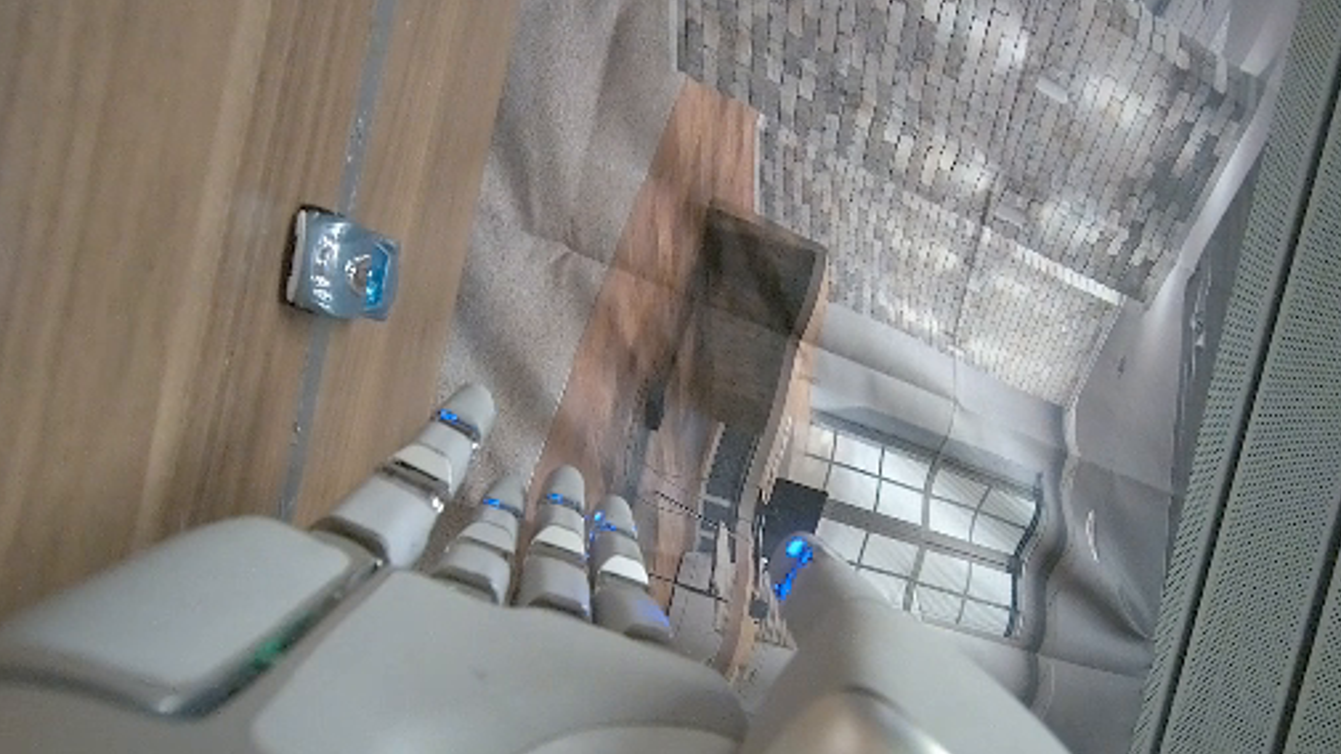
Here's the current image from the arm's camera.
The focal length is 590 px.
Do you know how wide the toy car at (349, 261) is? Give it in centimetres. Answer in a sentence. Edge to edge, the toy car at (349, 261) spans 3.0 cm.
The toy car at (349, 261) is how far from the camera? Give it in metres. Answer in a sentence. The camera sees the toy car at (349, 261) at a depth of 0.200 m.
